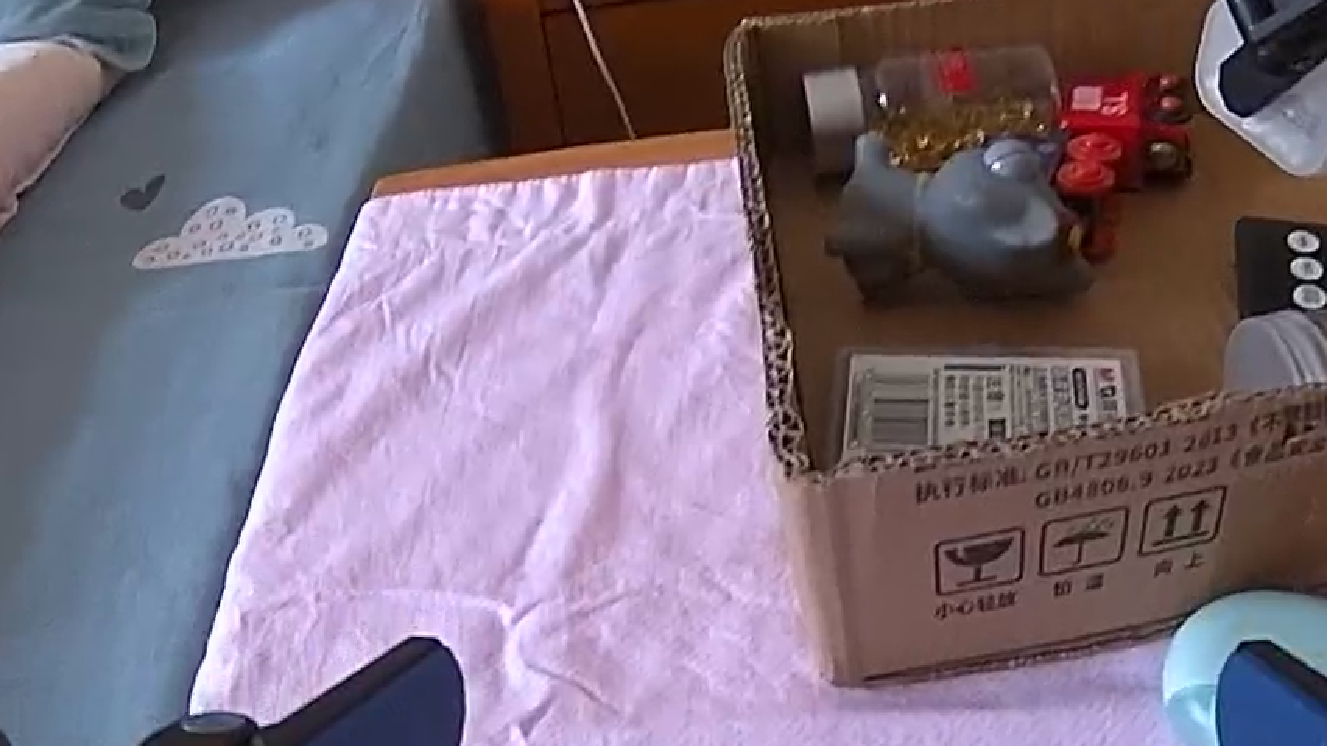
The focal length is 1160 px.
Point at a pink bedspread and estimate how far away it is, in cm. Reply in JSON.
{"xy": [520, 443], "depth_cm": 34.8}
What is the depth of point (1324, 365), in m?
0.260
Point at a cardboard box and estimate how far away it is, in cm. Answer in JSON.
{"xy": [1178, 506], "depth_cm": 24.8}
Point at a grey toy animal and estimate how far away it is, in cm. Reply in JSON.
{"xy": [988, 225], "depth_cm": 32.0}
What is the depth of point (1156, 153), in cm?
39.8
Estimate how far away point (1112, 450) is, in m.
0.232
